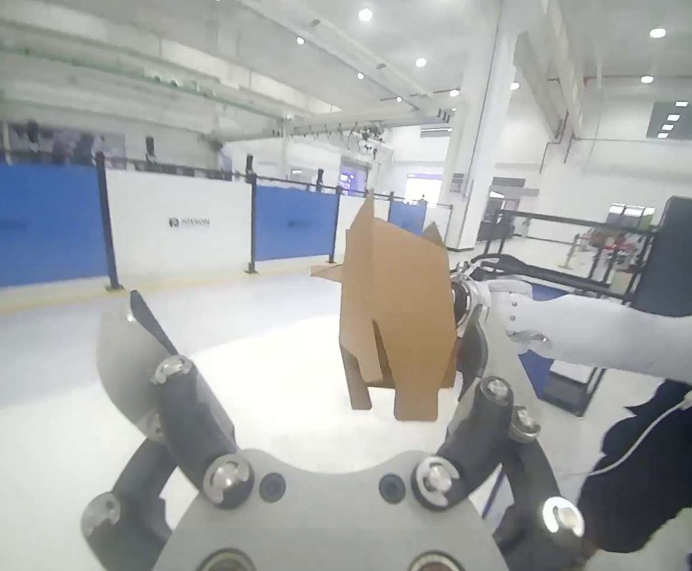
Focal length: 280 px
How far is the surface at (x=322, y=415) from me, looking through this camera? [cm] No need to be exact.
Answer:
I'd estimate 50 centimetres.
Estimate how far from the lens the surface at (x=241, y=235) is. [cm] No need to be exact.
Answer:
The camera is 342 centimetres from the surface at (x=241, y=235).
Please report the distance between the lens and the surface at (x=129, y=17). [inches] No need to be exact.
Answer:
About 159 inches.
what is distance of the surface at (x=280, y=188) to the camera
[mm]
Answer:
Its depth is about 3569 millimetres.
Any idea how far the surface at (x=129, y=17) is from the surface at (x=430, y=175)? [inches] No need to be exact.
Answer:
About 243 inches.
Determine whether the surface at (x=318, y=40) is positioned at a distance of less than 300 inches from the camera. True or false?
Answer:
True
